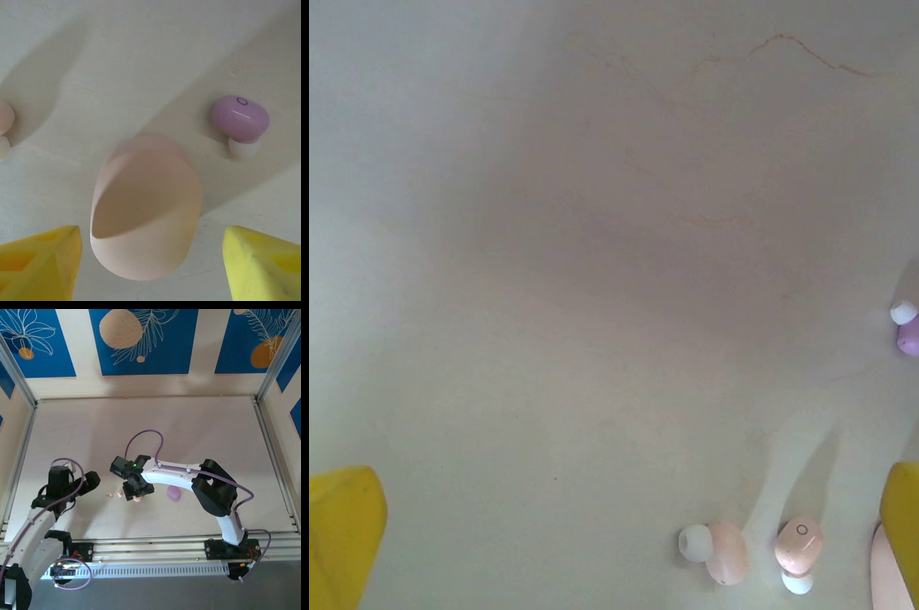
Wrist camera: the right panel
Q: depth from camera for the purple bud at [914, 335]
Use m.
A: 0.241 m.
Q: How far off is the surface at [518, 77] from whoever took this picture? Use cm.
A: The surface at [518, 77] sits about 17.1 cm away.
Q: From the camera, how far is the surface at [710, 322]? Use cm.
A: Maybe 19.6 cm.
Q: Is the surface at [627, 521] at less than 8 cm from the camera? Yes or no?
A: no
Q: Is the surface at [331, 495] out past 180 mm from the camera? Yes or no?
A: no
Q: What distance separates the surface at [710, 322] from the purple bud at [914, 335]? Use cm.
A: About 11.9 cm, straight-line.
